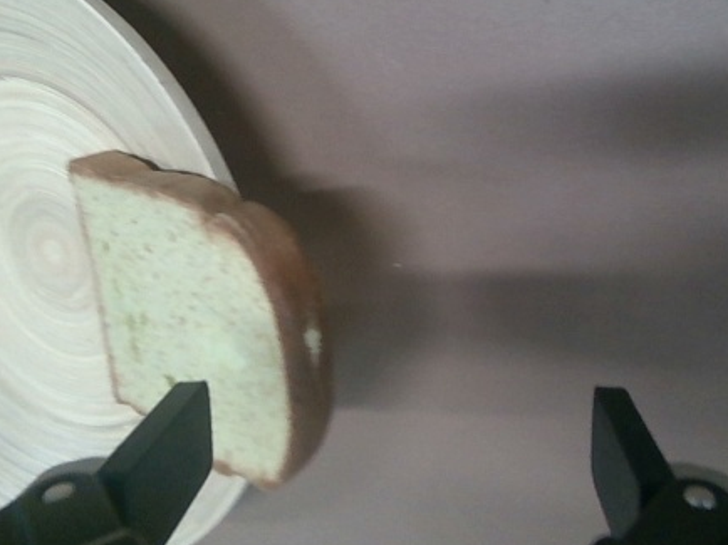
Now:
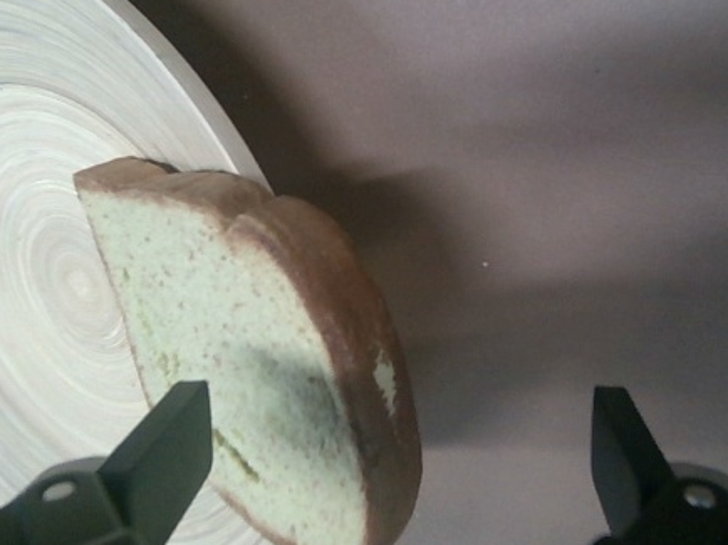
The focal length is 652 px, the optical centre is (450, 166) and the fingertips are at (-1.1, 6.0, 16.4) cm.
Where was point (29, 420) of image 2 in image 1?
out of view
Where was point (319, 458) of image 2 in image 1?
[257, 395]
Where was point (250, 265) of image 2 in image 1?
[222, 250]
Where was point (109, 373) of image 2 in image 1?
[69, 329]
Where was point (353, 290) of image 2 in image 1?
[296, 275]
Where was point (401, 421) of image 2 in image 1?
[322, 371]
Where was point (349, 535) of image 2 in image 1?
[274, 454]
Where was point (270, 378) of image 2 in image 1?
[226, 335]
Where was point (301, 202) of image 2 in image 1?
[263, 207]
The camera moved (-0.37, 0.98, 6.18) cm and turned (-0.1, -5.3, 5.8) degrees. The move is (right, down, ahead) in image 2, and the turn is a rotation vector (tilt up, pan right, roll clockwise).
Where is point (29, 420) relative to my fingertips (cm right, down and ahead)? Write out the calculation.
In image 1: out of view, so can't triangulate
Estimated depth ≈ 31.8 cm
Right of the camera ≈ -20.8 cm
Down from the camera ≈ 12.5 cm
From the fingertips = (right, down, depth) − fingertips = (-20.8, 12.5, 31.8) − (-1.1, 6.0, 16.4) = (-19.7, 6.5, 15.4) cm
Between the fingers? no
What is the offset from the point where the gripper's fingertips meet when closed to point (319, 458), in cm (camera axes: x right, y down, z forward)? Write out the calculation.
In image 1: (257, 395)
Lens distortion: small
Corrected for the turn = (257, 395) rotated by (0.1, 5.3, -5.8) degrees = (344, 404)
Disparity in y = 404 − 458 = -54 px
Pixels from centre = 404 − 166 = 238 px
Depth = (focal length × move down − pixels from centre × move ahead) / disparity = (652 × 0.98 − 238 × 6.18) / (-54) = (638.96 − 1470.84) / (-54) = -831.88 / (-54) = 15.4 cm
Right of the camera = (x − centre x) × depth / focal length = (319 − 450) × 15.4 / 652 = -3.1 cm
Down from the camera = (y − centre y) × depth / focal length = (458 − 166) × 15.4 / 652 = 6.9 cm
From the fingertips = (right, down, depth) − fingertips = (-3.1, 6.9, 15.4) − (-1.1, 6.0, 16.4) = (-2.0, 0.9, -1.0) cm
Between the fingers? maybe
